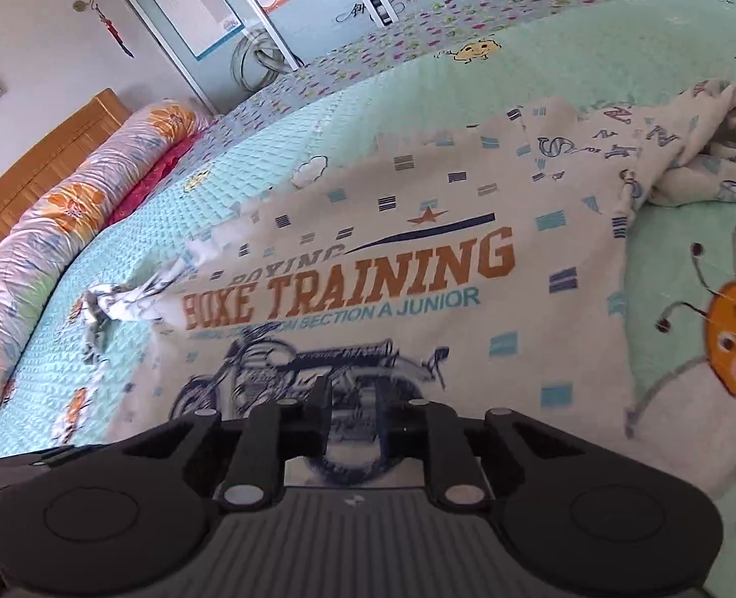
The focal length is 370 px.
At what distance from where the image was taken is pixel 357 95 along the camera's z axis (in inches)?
20.56

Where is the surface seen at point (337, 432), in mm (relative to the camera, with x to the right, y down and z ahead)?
(-13, 58, 156)

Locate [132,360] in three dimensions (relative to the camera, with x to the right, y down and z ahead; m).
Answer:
(-0.235, 0.062, 0.319)

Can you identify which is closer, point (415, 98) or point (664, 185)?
point (664, 185)

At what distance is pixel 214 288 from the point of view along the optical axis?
300 millimetres

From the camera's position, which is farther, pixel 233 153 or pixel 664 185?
pixel 233 153

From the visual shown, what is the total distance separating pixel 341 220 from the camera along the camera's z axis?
26.9cm

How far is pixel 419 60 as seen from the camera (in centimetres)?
51.8

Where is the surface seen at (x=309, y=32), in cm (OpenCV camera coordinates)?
(-32.7, -154.6, 176.7)

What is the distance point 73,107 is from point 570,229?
82.97 inches

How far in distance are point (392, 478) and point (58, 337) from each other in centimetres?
76.9

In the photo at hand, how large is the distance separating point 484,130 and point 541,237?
5.27 inches

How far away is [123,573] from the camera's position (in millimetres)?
33

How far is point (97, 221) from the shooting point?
3.021ft

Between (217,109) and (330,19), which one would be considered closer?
(330,19)

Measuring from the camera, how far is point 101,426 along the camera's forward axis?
27.1cm

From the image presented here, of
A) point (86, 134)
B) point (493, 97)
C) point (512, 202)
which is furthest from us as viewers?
point (86, 134)

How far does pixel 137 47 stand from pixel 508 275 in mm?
2574

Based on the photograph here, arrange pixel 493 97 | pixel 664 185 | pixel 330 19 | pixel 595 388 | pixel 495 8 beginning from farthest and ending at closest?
pixel 330 19 > pixel 495 8 > pixel 493 97 > pixel 664 185 > pixel 595 388

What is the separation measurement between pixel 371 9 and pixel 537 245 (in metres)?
2.143

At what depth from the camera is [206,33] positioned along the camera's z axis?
5.763 ft

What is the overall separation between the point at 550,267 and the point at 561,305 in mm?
23

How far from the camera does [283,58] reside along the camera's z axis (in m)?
1.899
